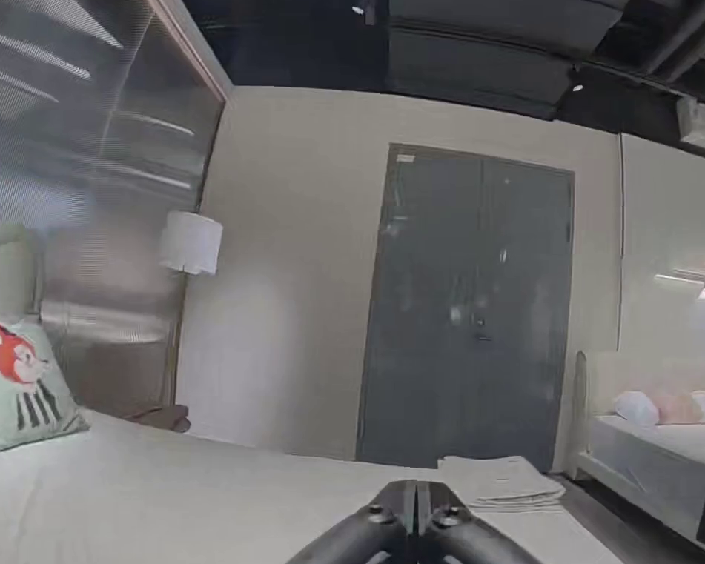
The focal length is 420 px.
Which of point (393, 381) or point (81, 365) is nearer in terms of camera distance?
point (81, 365)

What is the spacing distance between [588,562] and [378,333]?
2.295 m

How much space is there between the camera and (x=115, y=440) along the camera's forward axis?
3.667 feet

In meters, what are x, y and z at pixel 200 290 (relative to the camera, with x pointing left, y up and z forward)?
(1.123, -0.056, 3.005)

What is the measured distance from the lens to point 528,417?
2709 mm

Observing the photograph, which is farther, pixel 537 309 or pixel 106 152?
pixel 537 309

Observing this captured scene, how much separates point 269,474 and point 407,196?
7.625 feet

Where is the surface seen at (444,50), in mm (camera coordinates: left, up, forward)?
(-554, 1555, 2496)

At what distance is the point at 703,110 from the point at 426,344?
3292 millimetres

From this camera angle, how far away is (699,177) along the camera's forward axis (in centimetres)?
280.0

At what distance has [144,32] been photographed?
1989 mm

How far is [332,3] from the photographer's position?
3.297 metres

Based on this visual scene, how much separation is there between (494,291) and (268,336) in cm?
162.5

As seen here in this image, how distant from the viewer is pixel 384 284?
9.573 ft

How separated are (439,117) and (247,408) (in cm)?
258.2

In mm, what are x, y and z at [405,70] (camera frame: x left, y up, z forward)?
(-335, 1553, 2827)

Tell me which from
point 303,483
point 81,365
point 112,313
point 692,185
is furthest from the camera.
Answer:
point 692,185

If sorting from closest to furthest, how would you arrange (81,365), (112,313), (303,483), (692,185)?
(303,483) → (81,365) → (112,313) → (692,185)

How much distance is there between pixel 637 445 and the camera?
180.0 centimetres

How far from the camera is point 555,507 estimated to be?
878mm

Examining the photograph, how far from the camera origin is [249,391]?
2877 millimetres

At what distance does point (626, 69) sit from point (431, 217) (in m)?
1.738
